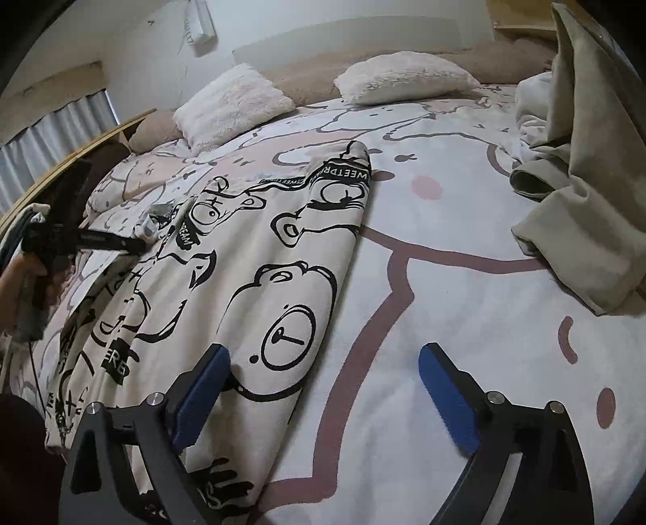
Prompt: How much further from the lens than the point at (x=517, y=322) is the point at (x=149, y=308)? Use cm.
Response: 7.6

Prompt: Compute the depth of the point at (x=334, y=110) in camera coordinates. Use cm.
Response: 59.7

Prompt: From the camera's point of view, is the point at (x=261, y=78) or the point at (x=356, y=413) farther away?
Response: point at (x=261, y=78)

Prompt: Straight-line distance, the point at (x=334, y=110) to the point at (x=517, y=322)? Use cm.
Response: 71.0

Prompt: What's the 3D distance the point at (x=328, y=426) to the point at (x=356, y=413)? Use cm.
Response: 1.3

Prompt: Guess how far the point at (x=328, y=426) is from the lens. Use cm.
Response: 9.0

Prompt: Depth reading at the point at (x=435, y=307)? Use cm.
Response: 11.8

